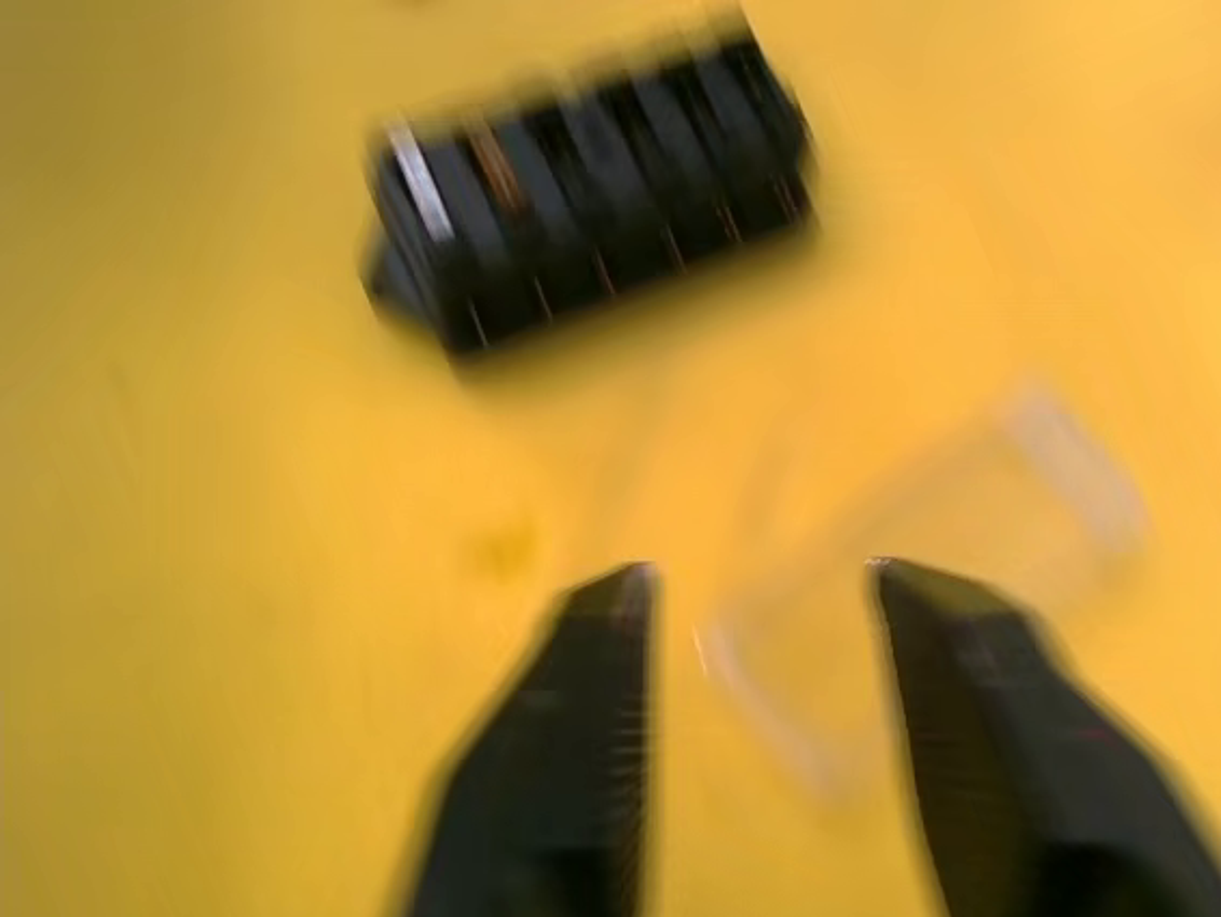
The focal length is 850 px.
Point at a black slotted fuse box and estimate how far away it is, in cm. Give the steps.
Location: (529, 214)
Endpoints: (371, 259), (807, 136)
Span in pixels = √((807 − 371)² + (259 − 136)²) = 453 px
True span ≈ 10.1 cm
Distance = focal length × true span / span in pixels = 850 × 10.1 / 453 = 19.0 cm
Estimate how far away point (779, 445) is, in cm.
18.1
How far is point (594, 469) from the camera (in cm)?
18.1
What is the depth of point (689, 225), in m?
0.187
